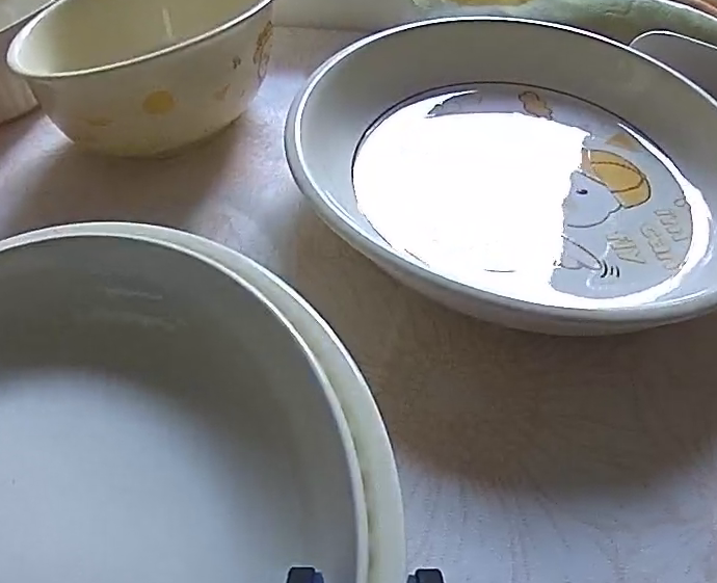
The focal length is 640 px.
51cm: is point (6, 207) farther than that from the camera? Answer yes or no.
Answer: no
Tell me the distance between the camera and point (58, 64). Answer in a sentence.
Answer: That's 24.5cm.
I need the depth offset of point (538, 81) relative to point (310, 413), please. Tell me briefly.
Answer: Roughly 13.8cm farther from the camera.
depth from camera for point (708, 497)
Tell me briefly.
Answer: About 14.4cm.
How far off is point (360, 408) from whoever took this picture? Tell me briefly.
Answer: 11.8cm from the camera.
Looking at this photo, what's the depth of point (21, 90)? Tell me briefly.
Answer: Maybe 27.2cm.
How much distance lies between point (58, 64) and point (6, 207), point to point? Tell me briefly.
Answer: roughly 6.6cm
